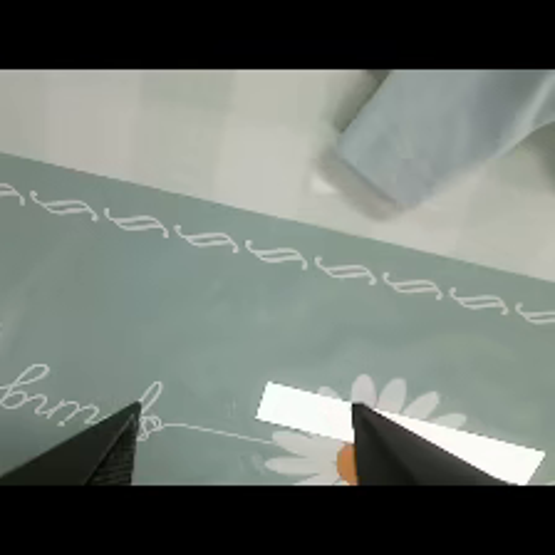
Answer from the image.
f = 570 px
Looking through the camera, pixel <249, 387> is about 33 cm away.
In this photo, of pixel <288, 442> and pixel <519, 204>, the one closer to the camera is pixel <519, 204>.
Pixel <444, 315> appears at a camera distance of 30 cm.
The distance between the lens and pixel <301, 201> is 28 cm.
In camera coordinates, pixel <308, 288> has a depth of 30 cm.
In the real scene, pixel <519, 204> and pixel <308, 288> are separated by 11 cm, point to point.
